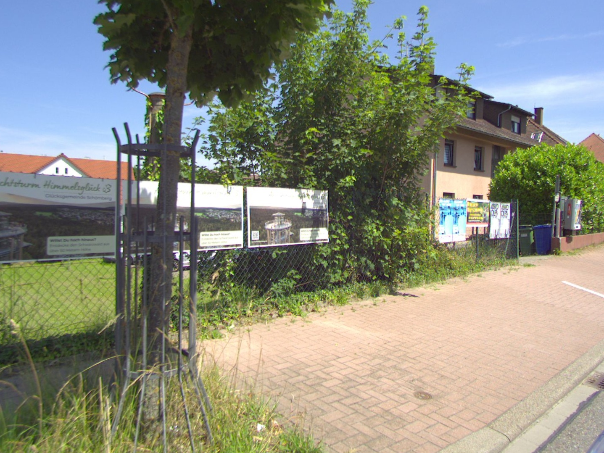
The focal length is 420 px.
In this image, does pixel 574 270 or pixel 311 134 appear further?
pixel 574 270

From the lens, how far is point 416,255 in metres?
7.88

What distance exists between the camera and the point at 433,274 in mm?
7943

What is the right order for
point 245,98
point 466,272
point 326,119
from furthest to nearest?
point 466,272, point 326,119, point 245,98

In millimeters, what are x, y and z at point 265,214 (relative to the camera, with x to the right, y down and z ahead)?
(-455, -146, 5107)

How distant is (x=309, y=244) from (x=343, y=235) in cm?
54

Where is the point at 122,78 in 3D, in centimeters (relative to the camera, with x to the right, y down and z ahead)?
(-115, -91, 261)

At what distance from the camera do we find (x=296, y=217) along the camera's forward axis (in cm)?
548

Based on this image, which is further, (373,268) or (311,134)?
(373,268)

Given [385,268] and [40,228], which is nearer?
[40,228]

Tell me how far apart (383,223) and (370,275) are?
87cm

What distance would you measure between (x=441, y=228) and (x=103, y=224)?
21.5ft

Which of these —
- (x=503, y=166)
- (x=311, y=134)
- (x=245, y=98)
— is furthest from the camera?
(x=503, y=166)

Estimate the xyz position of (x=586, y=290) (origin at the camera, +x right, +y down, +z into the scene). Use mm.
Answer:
(5305, 1134, 7952)

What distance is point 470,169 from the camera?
927 inches

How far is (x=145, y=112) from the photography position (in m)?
4.43

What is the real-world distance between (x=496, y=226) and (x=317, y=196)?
641 cm

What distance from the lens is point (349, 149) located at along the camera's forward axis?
606 cm

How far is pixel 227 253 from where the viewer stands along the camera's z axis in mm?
5969

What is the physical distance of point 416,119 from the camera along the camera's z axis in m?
7.14

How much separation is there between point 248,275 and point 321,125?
2821 millimetres

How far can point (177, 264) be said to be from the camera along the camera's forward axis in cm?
455

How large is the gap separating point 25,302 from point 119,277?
4781mm
